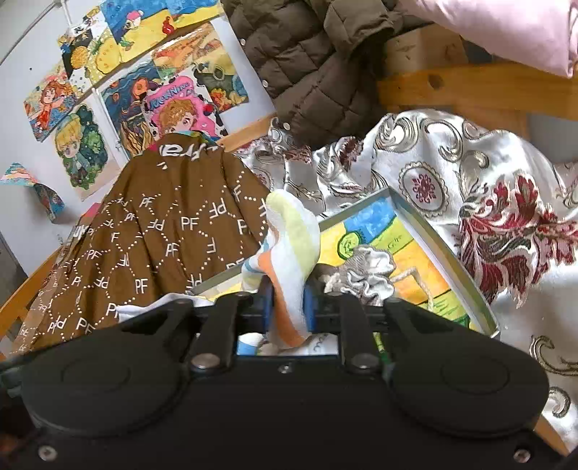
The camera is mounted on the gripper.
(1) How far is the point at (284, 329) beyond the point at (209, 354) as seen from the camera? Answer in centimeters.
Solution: 6.9
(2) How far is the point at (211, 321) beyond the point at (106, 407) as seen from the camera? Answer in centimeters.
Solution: 4.2
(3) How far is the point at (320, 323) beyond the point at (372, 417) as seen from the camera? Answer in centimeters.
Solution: 5.9
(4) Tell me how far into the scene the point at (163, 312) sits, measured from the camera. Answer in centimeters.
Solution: 8.3
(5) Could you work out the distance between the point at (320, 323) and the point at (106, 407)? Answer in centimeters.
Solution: 8.0
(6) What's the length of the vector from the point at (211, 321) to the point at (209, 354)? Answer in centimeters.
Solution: 1.9
